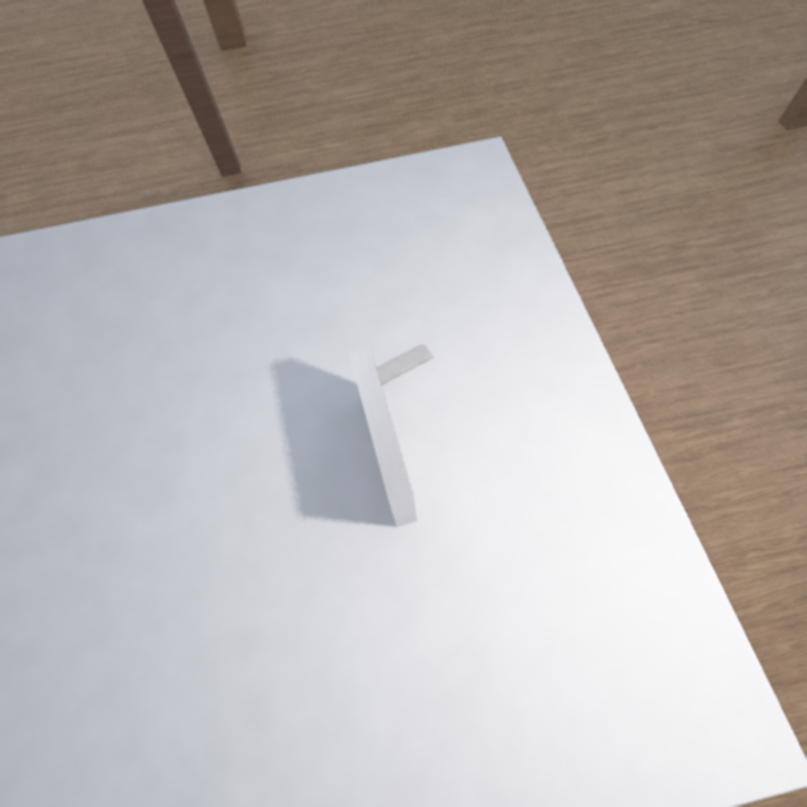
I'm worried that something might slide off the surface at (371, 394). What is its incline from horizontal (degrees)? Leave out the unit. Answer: 0
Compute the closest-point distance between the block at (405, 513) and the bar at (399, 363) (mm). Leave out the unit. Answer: 7
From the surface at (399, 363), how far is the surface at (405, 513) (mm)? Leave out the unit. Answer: 248
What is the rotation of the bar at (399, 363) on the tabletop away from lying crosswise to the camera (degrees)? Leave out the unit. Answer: 30
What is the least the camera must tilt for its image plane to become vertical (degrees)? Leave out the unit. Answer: 63
